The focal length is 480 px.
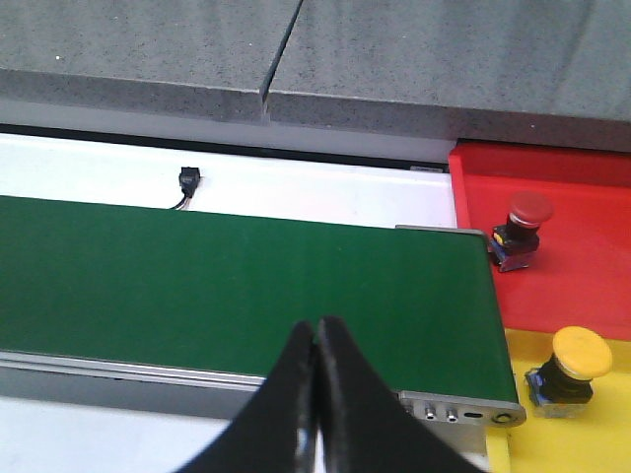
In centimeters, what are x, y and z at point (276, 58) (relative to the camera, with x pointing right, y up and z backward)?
(-4.3, 20.0, -58.5)

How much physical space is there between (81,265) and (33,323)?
0.185ft

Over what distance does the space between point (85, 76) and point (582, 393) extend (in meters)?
0.562

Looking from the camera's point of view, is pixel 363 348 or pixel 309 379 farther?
pixel 363 348

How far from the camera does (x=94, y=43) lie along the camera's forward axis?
0.594 m

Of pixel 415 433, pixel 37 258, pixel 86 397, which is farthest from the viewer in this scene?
pixel 37 258

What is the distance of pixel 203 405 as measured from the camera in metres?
0.355

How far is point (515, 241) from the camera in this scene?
45.2 centimetres

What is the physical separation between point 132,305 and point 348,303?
0.160m

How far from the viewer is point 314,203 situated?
0.544 meters

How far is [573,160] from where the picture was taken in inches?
21.69

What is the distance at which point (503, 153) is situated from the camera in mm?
555

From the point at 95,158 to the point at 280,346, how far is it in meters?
0.386

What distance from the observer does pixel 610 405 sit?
1.268 ft

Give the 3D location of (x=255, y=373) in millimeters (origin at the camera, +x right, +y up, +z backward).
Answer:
(-38, -99, -324)

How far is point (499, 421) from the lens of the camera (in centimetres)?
32.1

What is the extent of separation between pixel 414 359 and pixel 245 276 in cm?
14.1

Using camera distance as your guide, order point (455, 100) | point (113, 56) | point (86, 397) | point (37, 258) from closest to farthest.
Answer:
point (86, 397) < point (37, 258) < point (455, 100) < point (113, 56)

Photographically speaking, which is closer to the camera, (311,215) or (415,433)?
(415,433)

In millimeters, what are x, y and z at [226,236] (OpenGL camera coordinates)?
(-73, -9, -410)

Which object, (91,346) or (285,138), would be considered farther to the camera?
(285,138)

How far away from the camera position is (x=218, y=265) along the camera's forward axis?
389mm

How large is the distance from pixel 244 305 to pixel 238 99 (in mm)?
265
